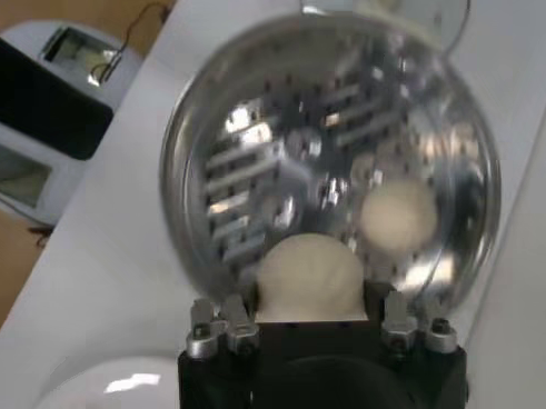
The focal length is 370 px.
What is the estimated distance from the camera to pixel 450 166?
36.7cm

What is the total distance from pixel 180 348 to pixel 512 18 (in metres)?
0.73

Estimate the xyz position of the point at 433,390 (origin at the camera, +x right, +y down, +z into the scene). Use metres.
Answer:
(0.057, 0.067, 0.125)

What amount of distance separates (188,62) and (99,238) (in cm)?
28.0

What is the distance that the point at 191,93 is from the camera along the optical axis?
322mm

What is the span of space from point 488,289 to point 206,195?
1.441ft

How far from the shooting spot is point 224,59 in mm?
332

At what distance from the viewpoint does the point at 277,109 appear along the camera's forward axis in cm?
39.6

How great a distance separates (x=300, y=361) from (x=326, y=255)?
99mm

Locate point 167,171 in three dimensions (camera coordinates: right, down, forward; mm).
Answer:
(-87, -27, 314)

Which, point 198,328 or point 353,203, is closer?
point 198,328

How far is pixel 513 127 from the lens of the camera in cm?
55.9

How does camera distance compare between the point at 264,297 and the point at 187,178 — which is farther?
the point at 187,178

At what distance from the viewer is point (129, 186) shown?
52.5 cm

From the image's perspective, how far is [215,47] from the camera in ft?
1.83

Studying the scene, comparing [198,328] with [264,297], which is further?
[264,297]

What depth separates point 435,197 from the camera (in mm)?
373

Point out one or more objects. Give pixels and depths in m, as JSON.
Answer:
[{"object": "perforated tray", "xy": [277, 189], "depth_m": 0.379}, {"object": "held baozi", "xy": [311, 278], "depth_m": 0.225}]
